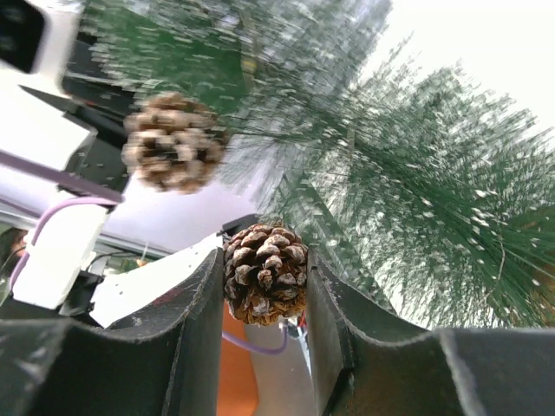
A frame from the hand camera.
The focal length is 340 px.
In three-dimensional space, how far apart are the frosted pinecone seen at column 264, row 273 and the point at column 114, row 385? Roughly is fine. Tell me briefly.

Roughly 83 mm in a straight line.

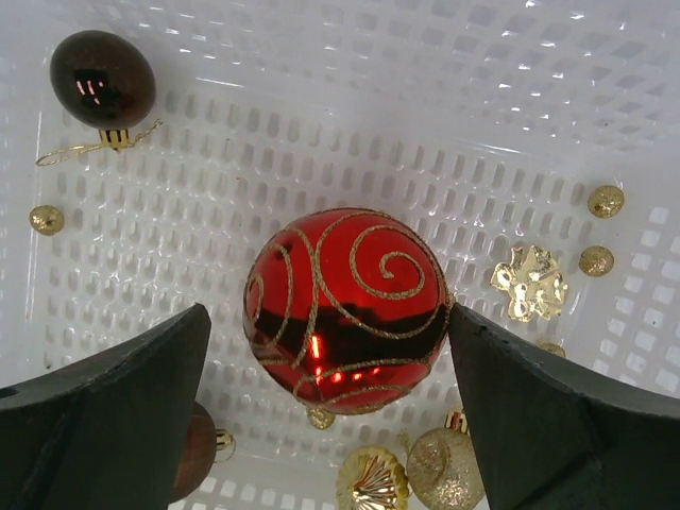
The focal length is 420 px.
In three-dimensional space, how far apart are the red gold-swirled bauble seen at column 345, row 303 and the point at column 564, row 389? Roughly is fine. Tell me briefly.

Roughly 60 mm in a straight line.

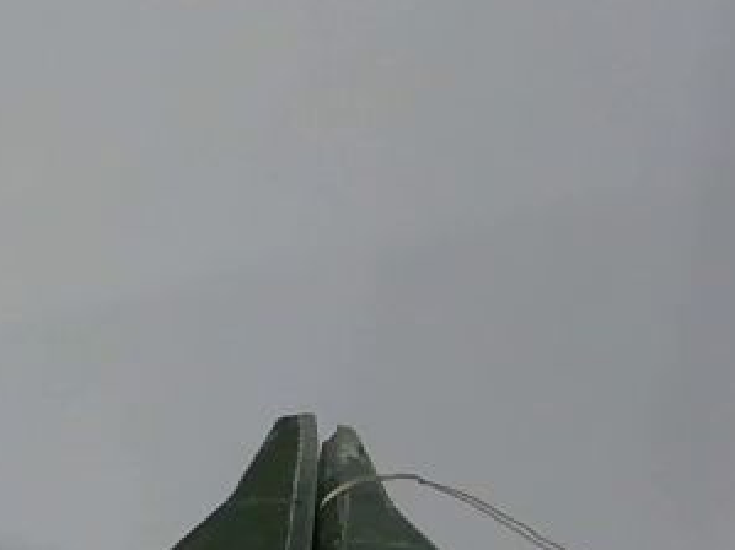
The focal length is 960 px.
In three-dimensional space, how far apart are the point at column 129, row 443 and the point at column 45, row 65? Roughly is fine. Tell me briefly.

Roughly 260 mm in a straight line.

